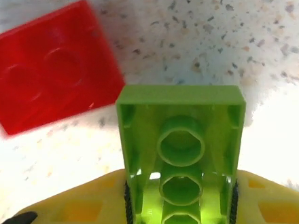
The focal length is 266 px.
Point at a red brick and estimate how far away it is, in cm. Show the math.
Pixel: (43, 65)
Edge pixels: (22, 25), (62, 120)
Size in pixels = sqrt((62 - 22)^2 + (120 - 25)^2) = 103 px
Real size ≈ 3.2 cm
Distance from the camera = focal length * real size / size in pixels = 266 * 3.2 / 103 = 8.3 cm
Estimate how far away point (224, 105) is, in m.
0.07
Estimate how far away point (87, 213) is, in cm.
6.9
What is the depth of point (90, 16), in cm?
7.7
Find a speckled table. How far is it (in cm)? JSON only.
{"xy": [286, 28], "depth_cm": 9.3}
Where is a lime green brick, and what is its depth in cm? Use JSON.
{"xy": [181, 123], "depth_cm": 7.1}
